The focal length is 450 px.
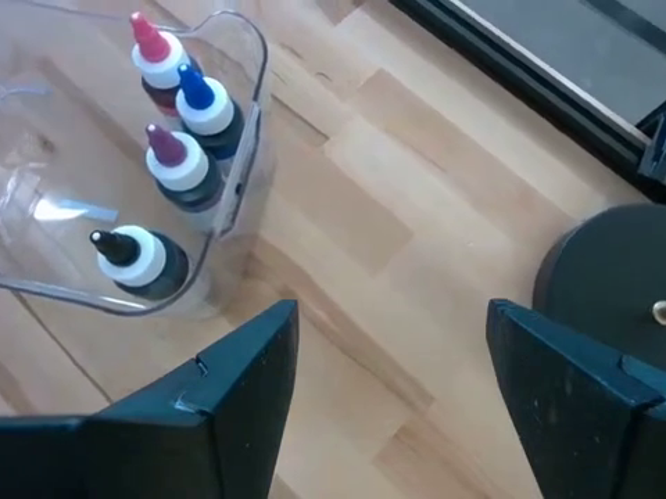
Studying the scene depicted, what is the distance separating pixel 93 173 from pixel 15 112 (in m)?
0.08

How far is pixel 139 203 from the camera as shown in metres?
0.33

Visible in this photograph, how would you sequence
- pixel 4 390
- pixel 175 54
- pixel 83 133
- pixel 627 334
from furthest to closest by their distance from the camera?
1. pixel 83 133
2. pixel 4 390
3. pixel 627 334
4. pixel 175 54

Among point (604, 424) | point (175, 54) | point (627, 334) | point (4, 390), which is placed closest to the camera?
point (604, 424)

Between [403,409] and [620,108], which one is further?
[620,108]

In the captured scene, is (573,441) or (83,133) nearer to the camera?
(573,441)

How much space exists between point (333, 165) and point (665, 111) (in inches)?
9.78

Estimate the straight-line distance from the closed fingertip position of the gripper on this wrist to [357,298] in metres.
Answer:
0.20

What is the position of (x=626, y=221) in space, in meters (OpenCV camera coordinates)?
(0.197, -0.019, 0.288)

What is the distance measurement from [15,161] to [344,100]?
0.815 feet

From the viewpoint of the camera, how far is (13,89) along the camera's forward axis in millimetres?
363

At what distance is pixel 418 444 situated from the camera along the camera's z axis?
28.2 centimetres

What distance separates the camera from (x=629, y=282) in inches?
10.92

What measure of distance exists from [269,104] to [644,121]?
29.9cm

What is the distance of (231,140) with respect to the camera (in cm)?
25.9

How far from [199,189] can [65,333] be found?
0.15 meters

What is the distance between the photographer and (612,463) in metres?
0.06

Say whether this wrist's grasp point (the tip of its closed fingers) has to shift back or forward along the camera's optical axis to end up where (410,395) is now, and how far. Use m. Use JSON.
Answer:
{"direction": "forward", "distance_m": 0.181}

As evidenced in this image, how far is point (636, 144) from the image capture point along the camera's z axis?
31.3 centimetres

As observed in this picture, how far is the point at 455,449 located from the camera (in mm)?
280

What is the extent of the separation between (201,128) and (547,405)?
0.718 ft

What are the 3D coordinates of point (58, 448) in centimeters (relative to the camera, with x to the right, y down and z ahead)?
(-2.1, 1.5, 3.5)

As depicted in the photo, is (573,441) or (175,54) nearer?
(573,441)

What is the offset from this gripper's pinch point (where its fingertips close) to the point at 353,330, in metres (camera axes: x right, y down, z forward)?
(-0.004, 0.036, 0.194)

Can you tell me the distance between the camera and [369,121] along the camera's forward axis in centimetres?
34.5

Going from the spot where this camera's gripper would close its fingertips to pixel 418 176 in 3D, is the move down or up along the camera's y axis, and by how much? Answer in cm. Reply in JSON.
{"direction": "up", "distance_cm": 7.2}

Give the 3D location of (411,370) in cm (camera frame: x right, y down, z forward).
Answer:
(5.2, 8.0, 29.4)
